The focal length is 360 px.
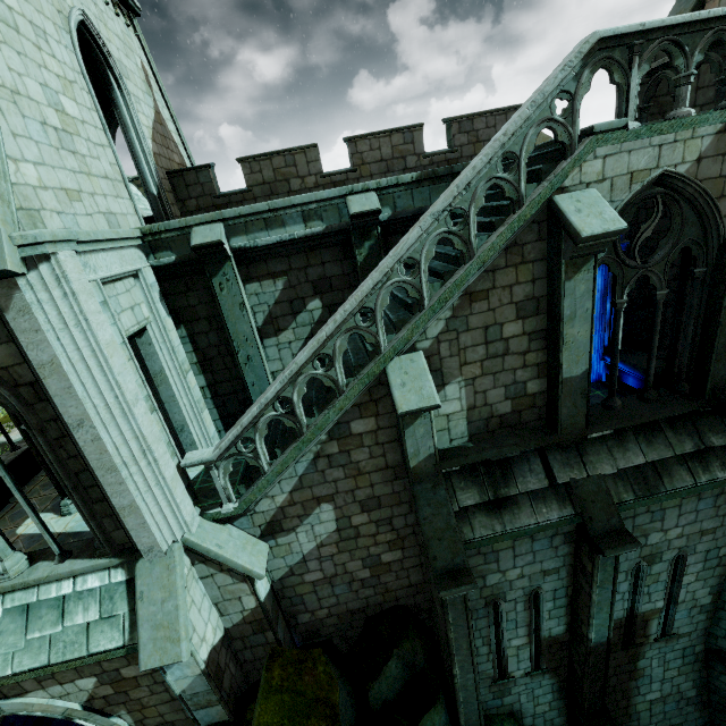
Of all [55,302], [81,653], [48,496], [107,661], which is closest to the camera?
[55,302]

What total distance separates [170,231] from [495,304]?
667 cm

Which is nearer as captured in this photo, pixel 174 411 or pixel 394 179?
pixel 394 179

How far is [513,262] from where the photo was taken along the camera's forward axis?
6402 mm

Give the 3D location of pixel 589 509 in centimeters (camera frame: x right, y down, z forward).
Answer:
(440, 286, 706)

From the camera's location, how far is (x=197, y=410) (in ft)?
28.1

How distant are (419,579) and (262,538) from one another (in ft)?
13.2

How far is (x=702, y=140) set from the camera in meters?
5.86

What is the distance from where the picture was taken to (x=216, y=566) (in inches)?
280

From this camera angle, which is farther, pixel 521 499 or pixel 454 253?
pixel 521 499

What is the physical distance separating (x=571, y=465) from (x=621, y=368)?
4149 mm

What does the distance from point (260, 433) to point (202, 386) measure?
3137 millimetres

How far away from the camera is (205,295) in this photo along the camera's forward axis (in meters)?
8.37

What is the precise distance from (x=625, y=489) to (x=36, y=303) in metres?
10.4

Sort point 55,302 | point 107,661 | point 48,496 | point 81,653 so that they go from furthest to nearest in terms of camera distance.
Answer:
point 48,496
point 107,661
point 81,653
point 55,302

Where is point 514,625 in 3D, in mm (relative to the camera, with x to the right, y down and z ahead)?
(3527, 6115, 8453)

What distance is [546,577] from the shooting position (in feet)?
26.2

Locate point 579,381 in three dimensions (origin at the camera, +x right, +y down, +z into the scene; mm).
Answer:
(4139, 359, 6953)

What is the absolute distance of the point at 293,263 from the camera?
8352mm

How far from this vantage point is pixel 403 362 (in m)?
6.66

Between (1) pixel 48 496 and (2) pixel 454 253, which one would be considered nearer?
(2) pixel 454 253

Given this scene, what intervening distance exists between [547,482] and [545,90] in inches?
265

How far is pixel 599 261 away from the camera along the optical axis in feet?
21.7
